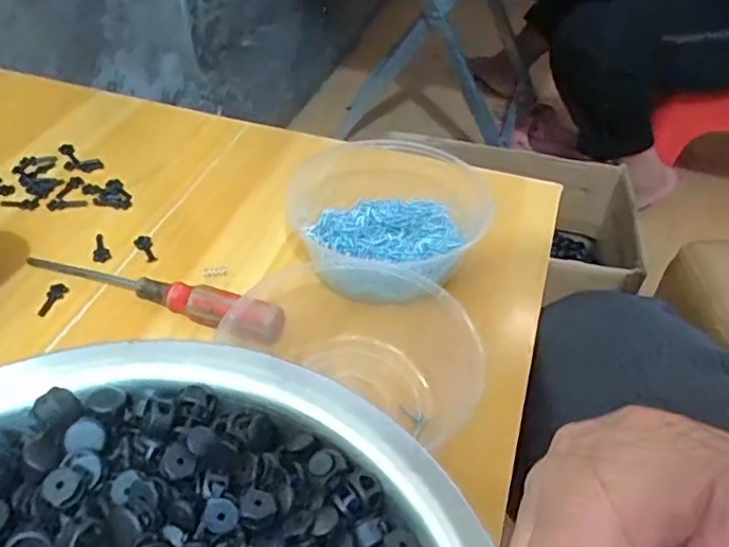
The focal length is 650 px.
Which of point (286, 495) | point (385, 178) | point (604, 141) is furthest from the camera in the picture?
point (604, 141)

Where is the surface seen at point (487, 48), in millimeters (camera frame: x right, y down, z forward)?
(296, -541, 1558)

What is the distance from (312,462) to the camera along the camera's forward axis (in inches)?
10.40

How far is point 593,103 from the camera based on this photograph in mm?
1475

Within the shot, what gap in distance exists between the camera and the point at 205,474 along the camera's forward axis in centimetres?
26.0

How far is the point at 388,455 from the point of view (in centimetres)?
26.5

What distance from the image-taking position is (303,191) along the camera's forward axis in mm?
564

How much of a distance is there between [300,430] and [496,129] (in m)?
1.39

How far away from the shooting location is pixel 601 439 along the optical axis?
0.555ft

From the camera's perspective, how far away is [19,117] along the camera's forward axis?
681 mm

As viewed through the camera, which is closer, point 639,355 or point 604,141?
point 639,355

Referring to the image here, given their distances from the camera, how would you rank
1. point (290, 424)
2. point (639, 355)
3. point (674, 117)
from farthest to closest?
1. point (674, 117)
2. point (639, 355)
3. point (290, 424)

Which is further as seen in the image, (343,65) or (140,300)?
(343,65)

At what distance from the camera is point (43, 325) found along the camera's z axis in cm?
44.1

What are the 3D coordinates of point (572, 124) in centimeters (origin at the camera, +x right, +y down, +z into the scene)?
(49.2, -35.2, 153.2)

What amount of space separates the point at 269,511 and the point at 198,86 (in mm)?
1041

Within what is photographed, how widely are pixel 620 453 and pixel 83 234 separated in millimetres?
445

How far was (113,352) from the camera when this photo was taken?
0.30 meters

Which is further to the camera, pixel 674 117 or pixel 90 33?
pixel 674 117

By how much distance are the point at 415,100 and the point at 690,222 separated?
0.75 meters

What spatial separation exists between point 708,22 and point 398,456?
1158 millimetres

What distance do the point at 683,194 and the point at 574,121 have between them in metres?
0.30

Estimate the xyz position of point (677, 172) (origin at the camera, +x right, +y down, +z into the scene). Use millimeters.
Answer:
(643, -208, 1331)
